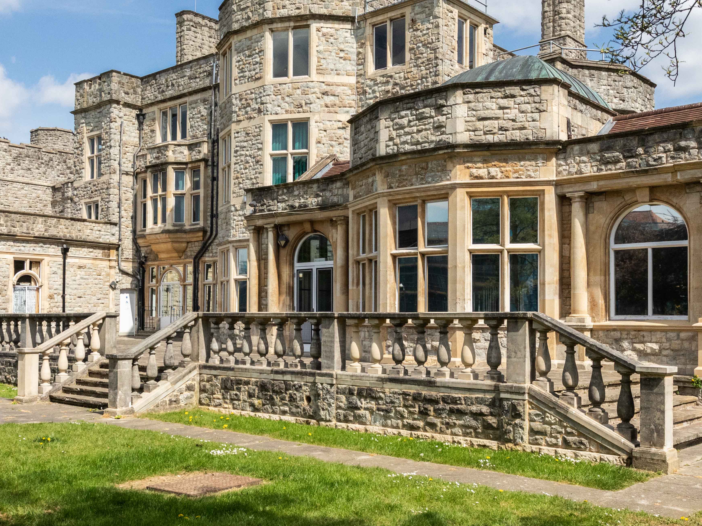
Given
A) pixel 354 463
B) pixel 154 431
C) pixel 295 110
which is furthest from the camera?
pixel 295 110

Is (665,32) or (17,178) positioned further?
(17,178)

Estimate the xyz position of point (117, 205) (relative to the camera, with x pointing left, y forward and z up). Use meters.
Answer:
(10.29, 33.17, 2.55)

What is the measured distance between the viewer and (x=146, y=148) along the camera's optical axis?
103 feet

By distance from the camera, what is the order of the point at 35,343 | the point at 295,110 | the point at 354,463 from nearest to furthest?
the point at 354,463
the point at 35,343
the point at 295,110

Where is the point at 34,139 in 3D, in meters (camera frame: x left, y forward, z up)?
(16.43, 38.82, 6.41)

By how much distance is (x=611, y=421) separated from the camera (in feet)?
33.6

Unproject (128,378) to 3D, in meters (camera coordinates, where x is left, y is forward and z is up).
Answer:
(3.96, 13.35, -2.06)

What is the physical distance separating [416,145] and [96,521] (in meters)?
10.4

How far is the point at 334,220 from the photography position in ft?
61.7

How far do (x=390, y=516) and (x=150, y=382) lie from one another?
844cm

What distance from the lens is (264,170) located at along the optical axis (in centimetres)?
2413

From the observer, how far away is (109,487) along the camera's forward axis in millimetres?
7496

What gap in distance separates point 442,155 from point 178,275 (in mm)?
19376

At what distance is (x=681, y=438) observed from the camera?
10.7 metres

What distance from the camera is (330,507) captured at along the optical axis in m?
6.93

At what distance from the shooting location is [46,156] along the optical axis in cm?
3762

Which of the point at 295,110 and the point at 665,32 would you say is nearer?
the point at 665,32

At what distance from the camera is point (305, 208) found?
19.3 metres

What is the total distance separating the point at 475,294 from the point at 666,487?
6.21 m

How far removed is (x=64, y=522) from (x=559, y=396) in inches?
261

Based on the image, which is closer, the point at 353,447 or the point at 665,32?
the point at 665,32

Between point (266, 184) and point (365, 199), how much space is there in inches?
337
